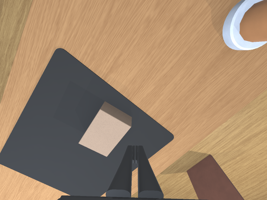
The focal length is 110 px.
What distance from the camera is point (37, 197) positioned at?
0.45 metres

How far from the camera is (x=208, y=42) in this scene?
23.4 cm

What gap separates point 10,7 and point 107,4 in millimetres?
1171

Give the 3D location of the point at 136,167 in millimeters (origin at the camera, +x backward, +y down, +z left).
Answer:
(-377, 222, -9)

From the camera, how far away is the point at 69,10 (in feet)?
0.71

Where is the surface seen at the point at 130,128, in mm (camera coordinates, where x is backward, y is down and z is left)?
(-316, 78, 7)

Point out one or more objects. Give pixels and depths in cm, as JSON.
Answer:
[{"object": "box", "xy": [106, 129], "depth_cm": 26.6}]

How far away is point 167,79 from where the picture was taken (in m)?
0.27

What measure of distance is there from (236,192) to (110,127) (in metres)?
1.42

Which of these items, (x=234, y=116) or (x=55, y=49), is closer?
(x=55, y=49)

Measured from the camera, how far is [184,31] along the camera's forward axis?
0.23 m

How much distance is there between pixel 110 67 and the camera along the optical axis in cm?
25.6

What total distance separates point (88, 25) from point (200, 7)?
21.4 centimetres

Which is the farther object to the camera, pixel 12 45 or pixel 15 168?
pixel 12 45

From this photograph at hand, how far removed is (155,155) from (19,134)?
403 mm

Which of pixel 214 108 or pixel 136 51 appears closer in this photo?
pixel 136 51

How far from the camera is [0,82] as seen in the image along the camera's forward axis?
1.06 metres

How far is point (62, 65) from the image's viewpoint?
0.832 ft
